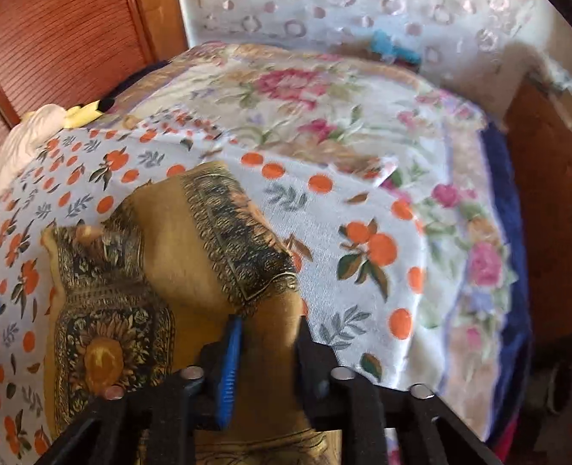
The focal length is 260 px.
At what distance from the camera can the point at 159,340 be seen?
116 mm

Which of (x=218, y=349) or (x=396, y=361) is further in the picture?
(x=396, y=361)

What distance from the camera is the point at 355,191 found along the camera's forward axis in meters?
0.178

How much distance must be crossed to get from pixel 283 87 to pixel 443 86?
1121 mm

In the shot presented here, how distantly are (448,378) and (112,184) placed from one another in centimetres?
50.3

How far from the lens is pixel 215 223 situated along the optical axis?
0.138 m

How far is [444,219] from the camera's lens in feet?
1.534

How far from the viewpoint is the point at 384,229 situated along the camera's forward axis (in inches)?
6.41

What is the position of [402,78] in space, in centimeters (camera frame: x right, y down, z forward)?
(43.0, -56.8, 78.9)

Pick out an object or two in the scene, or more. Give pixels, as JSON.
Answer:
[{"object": "white pillow", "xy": [25, 136]}, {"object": "wooden headboard", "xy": [13, 51]}]

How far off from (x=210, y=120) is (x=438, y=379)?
2.420 ft

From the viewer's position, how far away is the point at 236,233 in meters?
0.133

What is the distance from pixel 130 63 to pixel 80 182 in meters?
1.011

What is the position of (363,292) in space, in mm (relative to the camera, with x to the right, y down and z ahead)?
(43, 32, 141)

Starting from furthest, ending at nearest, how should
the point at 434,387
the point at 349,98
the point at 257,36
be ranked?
the point at 257,36
the point at 349,98
the point at 434,387

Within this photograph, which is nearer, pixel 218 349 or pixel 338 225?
pixel 218 349

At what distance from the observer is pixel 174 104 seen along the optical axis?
0.678 m

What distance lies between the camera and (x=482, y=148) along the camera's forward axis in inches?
24.64
